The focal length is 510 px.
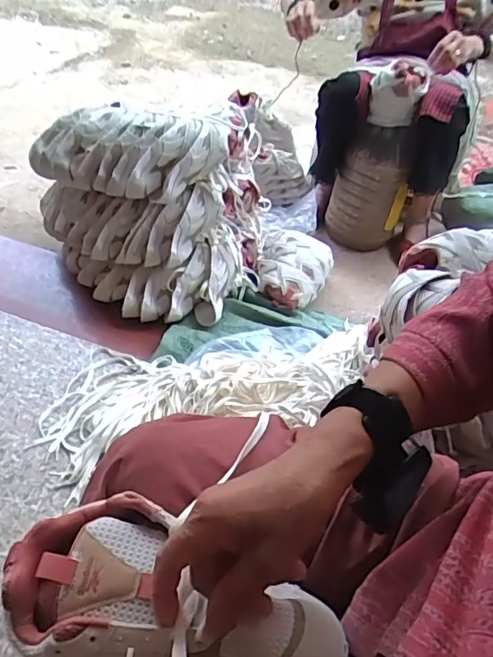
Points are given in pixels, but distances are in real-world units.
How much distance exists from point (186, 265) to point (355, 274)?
0.523m

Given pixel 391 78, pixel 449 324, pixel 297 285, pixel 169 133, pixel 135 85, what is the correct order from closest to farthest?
pixel 449 324, pixel 169 133, pixel 297 285, pixel 391 78, pixel 135 85

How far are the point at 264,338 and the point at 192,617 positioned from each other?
781mm

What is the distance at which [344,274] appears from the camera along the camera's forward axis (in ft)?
4.514

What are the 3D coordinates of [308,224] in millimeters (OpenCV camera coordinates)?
(181, -303, 1507)

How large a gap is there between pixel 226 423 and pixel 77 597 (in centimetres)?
20.2

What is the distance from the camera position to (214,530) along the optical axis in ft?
0.999

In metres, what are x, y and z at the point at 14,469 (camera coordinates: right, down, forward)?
(-0.397, 0.242, 0.879)

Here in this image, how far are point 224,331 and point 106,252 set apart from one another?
304 mm

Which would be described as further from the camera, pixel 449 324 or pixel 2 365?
pixel 2 365

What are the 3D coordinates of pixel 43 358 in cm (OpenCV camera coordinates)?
(-41.3, 6.0, 104.6)

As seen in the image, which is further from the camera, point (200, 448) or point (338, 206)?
point (338, 206)

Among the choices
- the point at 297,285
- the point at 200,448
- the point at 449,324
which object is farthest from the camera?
the point at 297,285

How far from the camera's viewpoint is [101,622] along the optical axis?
1.040 ft

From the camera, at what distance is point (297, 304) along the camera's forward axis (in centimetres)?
115.0

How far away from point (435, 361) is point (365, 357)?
67.8cm

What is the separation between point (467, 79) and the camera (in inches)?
56.14

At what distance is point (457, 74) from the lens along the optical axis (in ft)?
4.492

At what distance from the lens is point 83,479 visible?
33.88 inches

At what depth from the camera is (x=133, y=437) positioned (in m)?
0.463

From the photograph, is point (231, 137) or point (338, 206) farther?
point (338, 206)

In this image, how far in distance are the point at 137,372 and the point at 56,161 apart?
0.458 meters

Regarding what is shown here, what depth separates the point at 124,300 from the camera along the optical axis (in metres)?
1.100
